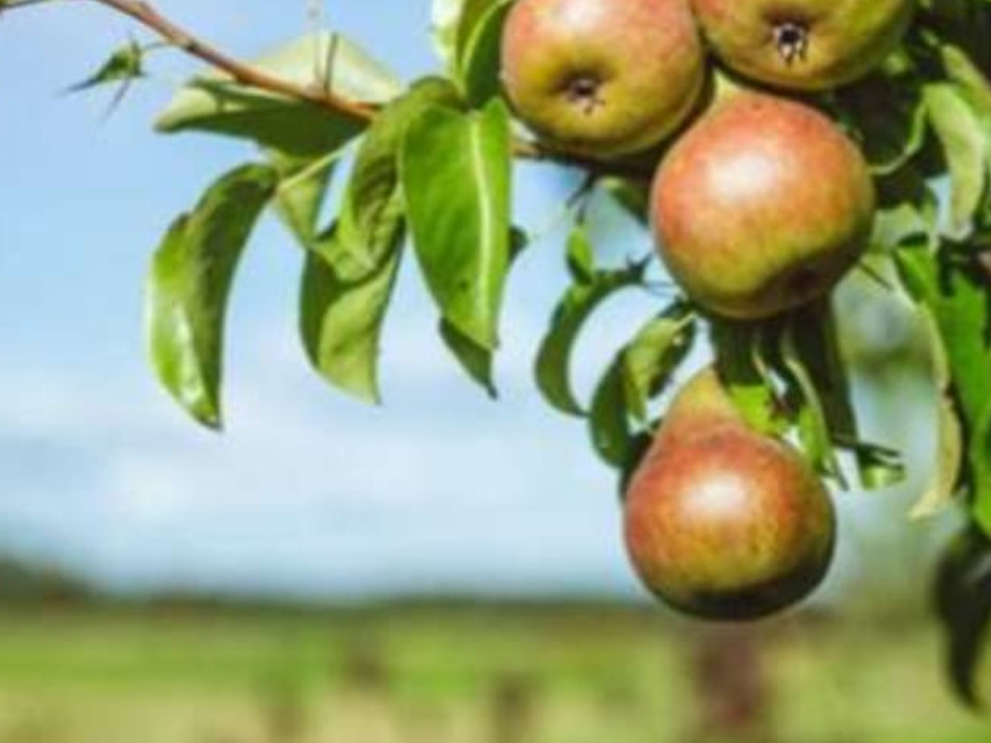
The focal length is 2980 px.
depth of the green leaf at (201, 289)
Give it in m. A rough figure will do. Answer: 0.91m
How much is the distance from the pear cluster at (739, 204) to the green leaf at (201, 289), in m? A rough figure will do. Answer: 0.17m
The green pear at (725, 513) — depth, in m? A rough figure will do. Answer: 0.86m
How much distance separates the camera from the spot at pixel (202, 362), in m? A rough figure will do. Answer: 0.91m
